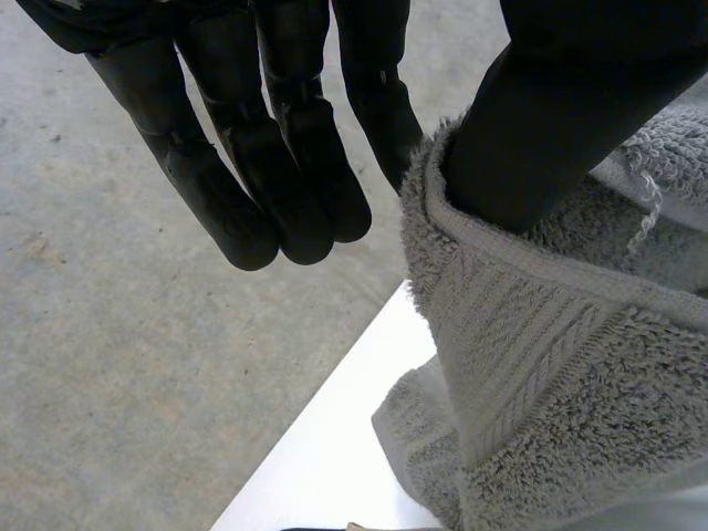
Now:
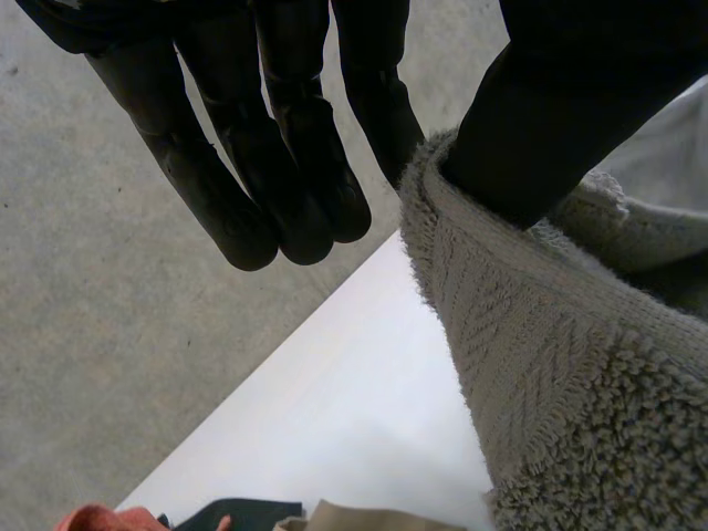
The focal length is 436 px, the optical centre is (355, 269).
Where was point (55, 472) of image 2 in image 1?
[137, 512]
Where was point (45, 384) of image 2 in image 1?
[117, 426]
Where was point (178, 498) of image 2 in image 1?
out of view
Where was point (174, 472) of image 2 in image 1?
[245, 505]
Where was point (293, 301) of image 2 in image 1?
[346, 316]
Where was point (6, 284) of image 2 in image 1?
[71, 335]
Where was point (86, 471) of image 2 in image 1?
[165, 510]
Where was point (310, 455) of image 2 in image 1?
[367, 474]
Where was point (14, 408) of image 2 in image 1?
[92, 452]
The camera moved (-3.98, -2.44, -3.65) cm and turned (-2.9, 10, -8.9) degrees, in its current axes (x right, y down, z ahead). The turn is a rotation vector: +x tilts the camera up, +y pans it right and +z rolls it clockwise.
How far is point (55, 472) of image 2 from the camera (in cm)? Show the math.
Same point in image 1: (137, 512)
Lens distortion: small
Without the rotation = (137, 512) rotated by (2.9, -10, 8.9) degrees = (1, 465)
Shift in x = 1 - 55 = -54 px
Pixels from centre = 1 - 355 = -354 px
Depth = (focal length · move right - pixels from centre · move ahead) / shift = (436 · (-3.98) - (-354) · (-3.65)) / (-54) = (-1735.28 - 1292.1) / (-54) = -3027.38 / (-54) = 56.1 cm
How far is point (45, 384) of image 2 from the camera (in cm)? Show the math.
Same point in image 1: (117, 426)
Lens distortion: small
Without the rotation = (117, 426) rotated by (2.9, -10, 8.9) degrees = (-12, 371)
Shift in x = -12 - 45 = -57 px
Pixels from centre = -12 - 355 = -367 px
Depth = (focal length · move right - pixels from centre · move ahead) / shift = (436 · (-3.98) - (-367) · (-3.65)) / (-57) = (-1735.28 - 1339.55) / (-57) = -3074.83 / (-57) = 53.9 cm
